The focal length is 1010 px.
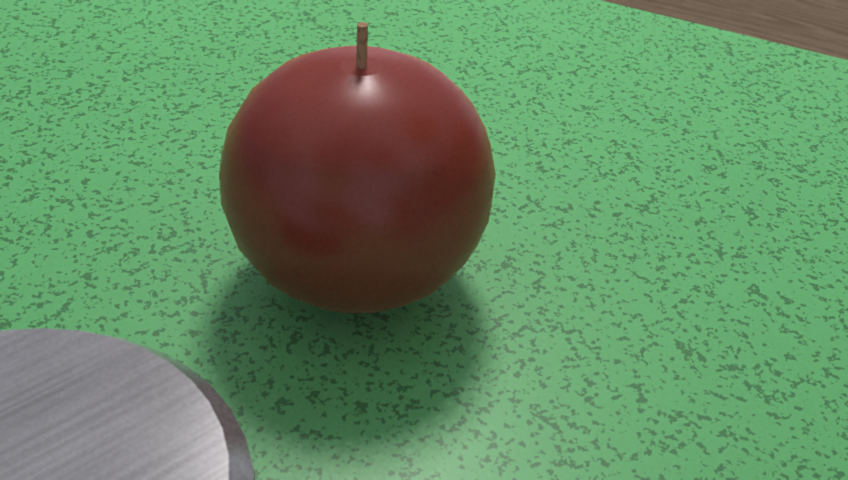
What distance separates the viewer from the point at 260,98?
22.9cm

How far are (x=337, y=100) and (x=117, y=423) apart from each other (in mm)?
84

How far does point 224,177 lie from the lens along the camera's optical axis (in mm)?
234

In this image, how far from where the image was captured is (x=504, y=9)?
407 mm

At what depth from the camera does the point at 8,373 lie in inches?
7.20

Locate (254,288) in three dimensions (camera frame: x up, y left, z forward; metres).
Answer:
(-0.012, 0.044, 0.260)

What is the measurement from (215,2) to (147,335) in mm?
191

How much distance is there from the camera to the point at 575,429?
228 mm

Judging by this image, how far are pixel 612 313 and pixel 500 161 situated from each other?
7.4cm

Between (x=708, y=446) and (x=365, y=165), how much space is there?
0.099 m

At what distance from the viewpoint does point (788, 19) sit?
77.72 inches

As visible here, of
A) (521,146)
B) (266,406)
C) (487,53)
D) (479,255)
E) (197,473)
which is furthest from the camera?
(487,53)

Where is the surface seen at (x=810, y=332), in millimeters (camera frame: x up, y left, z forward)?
(-24, -99, 260)

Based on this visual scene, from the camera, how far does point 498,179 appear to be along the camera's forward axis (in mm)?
307

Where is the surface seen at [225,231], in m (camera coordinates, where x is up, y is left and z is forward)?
(0.002, 0.055, 0.278)

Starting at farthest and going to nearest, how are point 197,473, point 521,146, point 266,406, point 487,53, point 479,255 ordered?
point 487,53
point 521,146
point 479,255
point 266,406
point 197,473

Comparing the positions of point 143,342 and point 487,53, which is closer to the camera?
point 143,342

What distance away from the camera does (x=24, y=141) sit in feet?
1.010

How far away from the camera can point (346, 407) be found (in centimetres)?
22.9

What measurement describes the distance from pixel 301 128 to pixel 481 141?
0.043 m

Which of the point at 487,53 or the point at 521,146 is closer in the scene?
the point at 521,146

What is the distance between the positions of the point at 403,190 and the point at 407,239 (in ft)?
0.037

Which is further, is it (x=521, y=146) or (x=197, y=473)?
(x=521, y=146)
